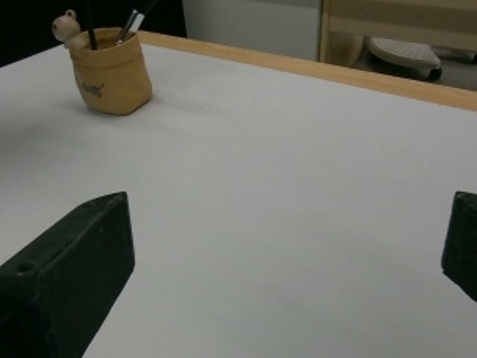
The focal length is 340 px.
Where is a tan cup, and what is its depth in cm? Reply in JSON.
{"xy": [112, 80], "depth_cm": 36.6}
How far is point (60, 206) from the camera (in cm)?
28.4
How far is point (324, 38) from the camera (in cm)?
146.1
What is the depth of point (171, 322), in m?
0.20
